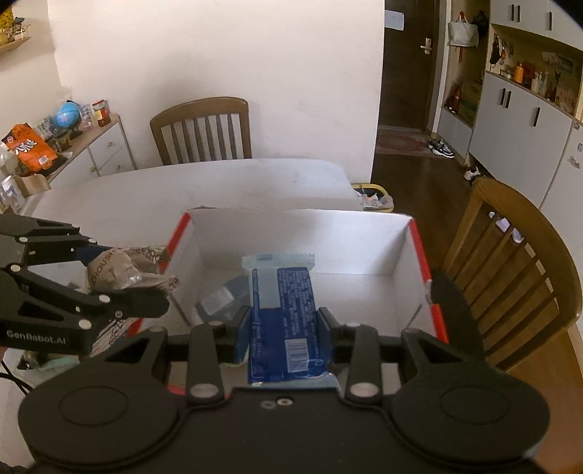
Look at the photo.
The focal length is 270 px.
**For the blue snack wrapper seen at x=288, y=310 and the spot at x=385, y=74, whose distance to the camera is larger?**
The spot at x=385, y=74

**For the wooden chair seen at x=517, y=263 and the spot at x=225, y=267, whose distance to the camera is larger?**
The wooden chair seen at x=517, y=263

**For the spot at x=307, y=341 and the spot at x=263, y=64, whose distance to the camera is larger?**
The spot at x=263, y=64

